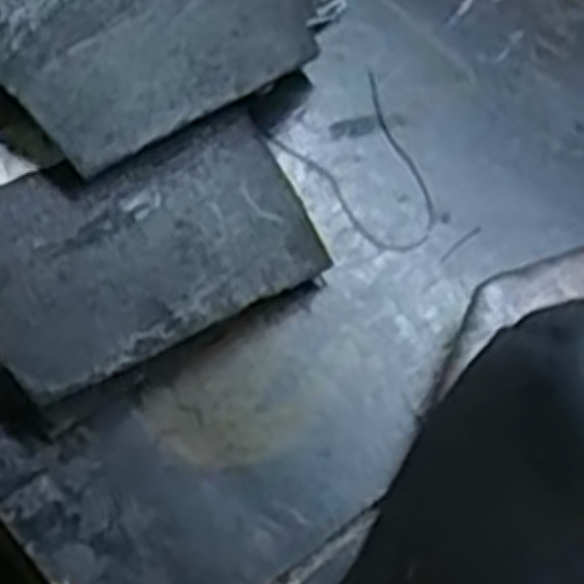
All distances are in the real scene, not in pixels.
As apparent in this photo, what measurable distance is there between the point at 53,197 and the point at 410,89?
13.2cm

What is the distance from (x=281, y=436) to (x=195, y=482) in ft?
0.097

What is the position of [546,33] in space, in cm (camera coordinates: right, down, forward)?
(8.9, -9.0, 43.3)

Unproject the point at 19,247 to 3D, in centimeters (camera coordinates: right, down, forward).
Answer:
(-8.0, -1.3, 35.6)

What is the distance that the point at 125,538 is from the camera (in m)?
0.350

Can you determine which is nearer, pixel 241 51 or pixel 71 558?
pixel 71 558

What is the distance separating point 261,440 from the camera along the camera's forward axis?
367 mm

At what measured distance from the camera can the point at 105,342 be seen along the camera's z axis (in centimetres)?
35.3

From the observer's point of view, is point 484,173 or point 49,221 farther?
point 484,173

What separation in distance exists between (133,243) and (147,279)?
1.2 cm

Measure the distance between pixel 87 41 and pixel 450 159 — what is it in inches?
5.04

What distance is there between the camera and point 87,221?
0.361 metres

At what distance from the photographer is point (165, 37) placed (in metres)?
0.371

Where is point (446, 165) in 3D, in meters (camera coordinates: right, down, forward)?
(0.051, -0.042, 0.411)

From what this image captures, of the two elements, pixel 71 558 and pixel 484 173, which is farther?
pixel 484 173

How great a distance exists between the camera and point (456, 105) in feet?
1.374

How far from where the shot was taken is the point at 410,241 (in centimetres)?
39.9

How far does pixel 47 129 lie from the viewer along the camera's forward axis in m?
0.356

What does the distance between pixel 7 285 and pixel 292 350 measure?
89 mm

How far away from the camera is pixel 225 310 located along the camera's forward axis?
366 millimetres

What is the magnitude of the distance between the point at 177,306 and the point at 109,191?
4.0 cm
